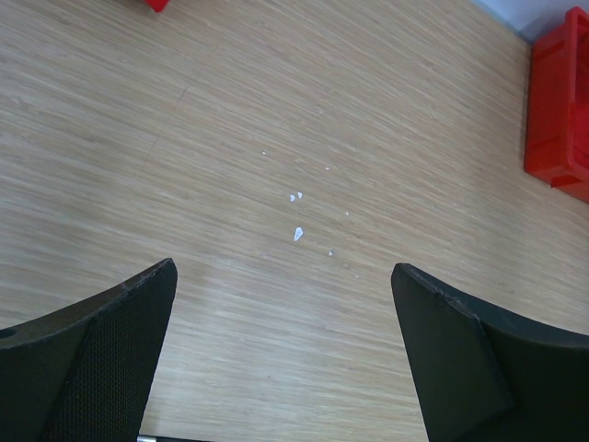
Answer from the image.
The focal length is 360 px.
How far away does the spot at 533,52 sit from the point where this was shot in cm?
Approx. 64.6 cm
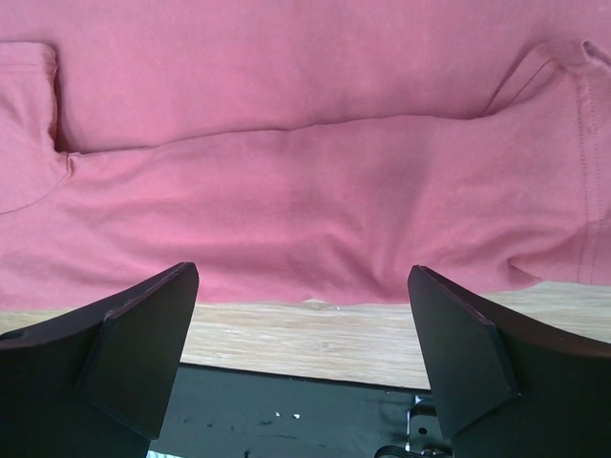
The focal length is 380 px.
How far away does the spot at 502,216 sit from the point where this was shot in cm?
Approx. 22.4 cm
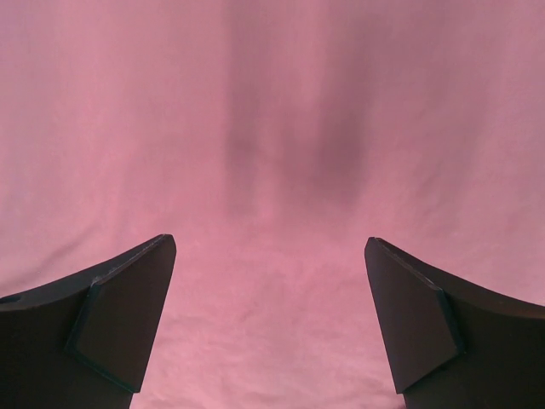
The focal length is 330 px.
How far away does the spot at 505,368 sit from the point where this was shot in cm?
Approx. 6.2 cm
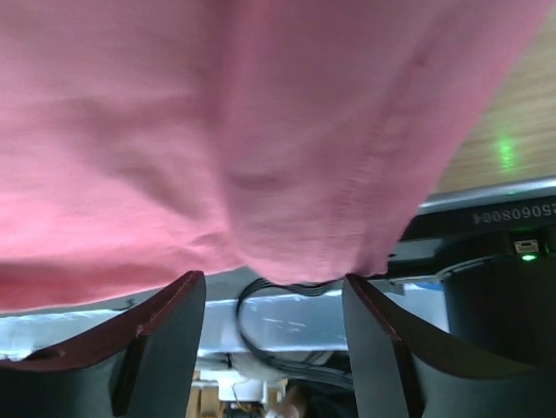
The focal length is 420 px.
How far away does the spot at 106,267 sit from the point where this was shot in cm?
Approx. 21.4 cm
